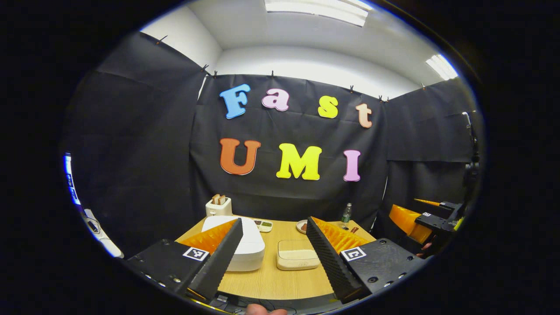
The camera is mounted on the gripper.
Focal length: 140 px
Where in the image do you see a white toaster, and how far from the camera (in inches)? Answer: (218, 208), 27 inches
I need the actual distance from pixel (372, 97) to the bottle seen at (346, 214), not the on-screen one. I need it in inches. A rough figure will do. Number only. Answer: 49
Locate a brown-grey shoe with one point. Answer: Not in the image
